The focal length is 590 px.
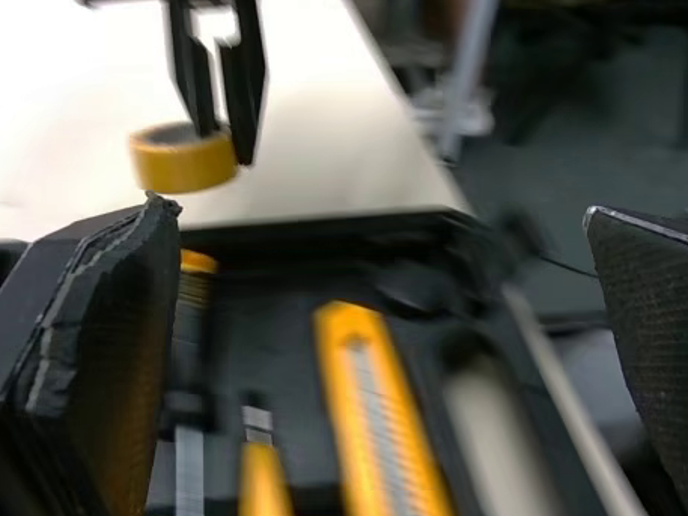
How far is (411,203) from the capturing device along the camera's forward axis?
0.343 m

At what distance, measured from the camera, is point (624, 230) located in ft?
0.287

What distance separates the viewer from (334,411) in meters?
0.226

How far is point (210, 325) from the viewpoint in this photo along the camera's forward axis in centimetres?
25.6

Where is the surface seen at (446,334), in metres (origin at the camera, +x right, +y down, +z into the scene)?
(0.044, 0.033, 0.254)

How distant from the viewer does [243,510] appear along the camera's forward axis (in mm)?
195

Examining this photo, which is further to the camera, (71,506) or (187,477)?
(187,477)

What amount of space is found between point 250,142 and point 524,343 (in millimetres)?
158

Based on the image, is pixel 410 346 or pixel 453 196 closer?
pixel 410 346

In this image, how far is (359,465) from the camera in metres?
0.207

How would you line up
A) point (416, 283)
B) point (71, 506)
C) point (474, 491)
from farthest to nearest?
point (416, 283) → point (474, 491) → point (71, 506)

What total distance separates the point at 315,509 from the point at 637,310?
0.149 metres

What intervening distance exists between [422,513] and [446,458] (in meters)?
0.023

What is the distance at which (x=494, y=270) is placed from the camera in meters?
0.276

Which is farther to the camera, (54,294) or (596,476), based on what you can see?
(596,476)

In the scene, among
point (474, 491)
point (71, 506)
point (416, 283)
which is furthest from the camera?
point (416, 283)

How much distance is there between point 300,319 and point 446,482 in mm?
94

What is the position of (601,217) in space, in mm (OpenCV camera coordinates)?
(42, -7, 95)

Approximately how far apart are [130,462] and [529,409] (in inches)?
7.39

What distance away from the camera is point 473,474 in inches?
8.10

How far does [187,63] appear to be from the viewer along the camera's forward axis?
0.889 ft

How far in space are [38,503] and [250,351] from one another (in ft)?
0.618

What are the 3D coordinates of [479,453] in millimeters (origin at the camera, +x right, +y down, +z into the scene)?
(51, 74, 220)
